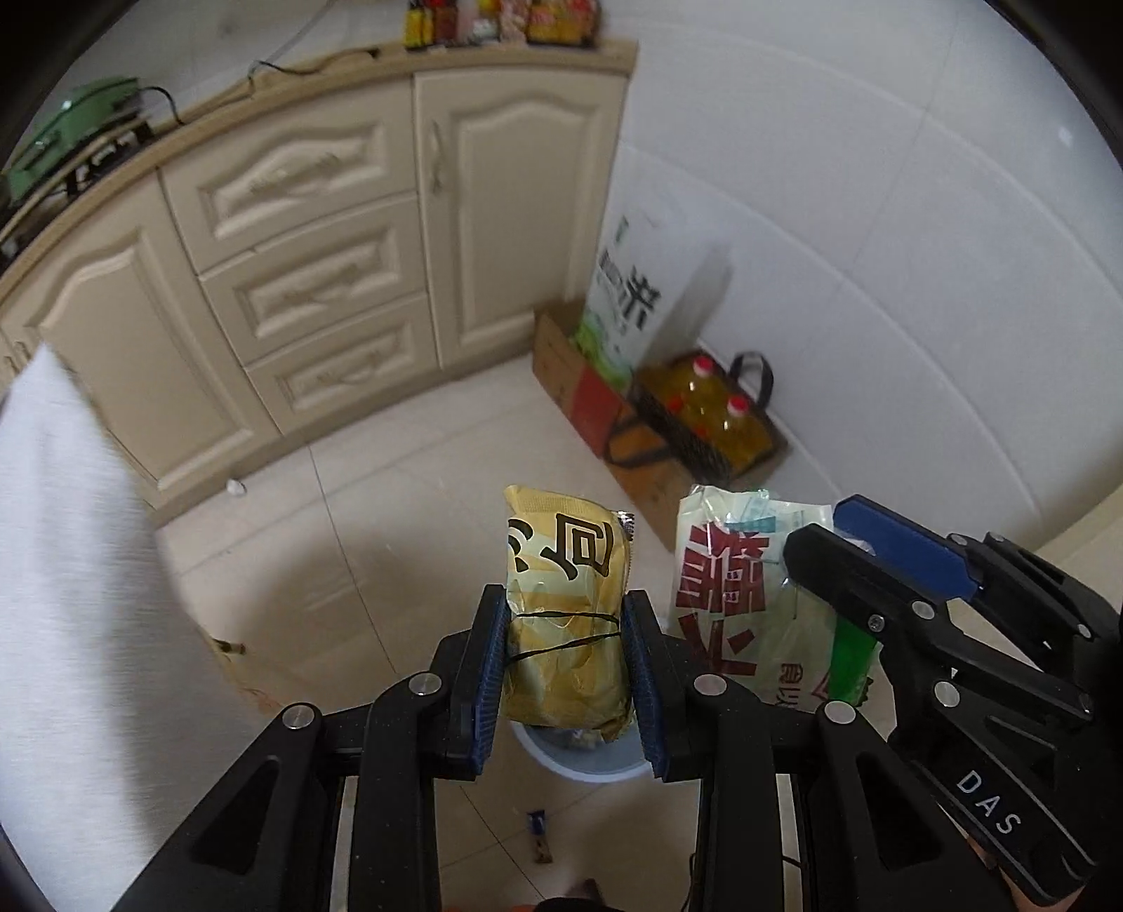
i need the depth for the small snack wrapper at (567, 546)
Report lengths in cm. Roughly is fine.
I'd say 11 centimeters.
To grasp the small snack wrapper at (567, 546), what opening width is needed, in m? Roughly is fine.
Maybe 0.03 meters.
